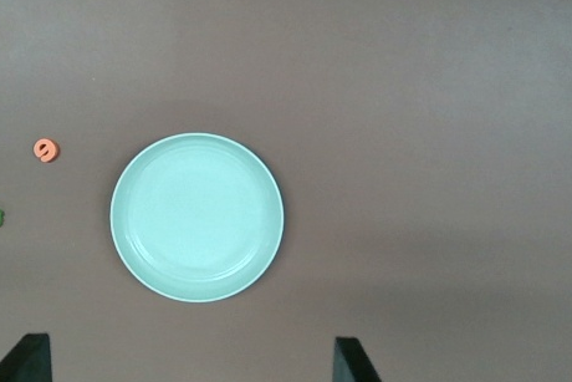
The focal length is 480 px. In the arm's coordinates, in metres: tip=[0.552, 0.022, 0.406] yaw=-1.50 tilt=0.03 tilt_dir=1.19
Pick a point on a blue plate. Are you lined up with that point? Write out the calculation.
Blue plate: at (195, 219)
Going straight down, the gripper lands at: (224, 188)
Gap right in the picture ≈ -0.034 m
Gap up in the picture ≈ -0.038 m
Picture right, in the arm's axes = (cos(yaw), sin(yaw)) = (cos(-1.50), sin(-1.50)) = (0.071, -0.997)
Picture up, in the arm's axes = (-sin(yaw), cos(yaw)) = (0.997, 0.071)
Move = gap right × picture right + gap up × picture up = -0.034 × (0.071, -0.997) + (-0.038) × (0.997, 0.071) = (-0.040, 0.031) m
New position = tip + move = (0.552, 0.022) + (-0.040, 0.031) = (0.512, 0.053) m
Distance to move = √((-0.040)² + 0.031²) = 0.051 m
Lined up (within 0.02 m)? 0.051 ≥ 0.02, so no
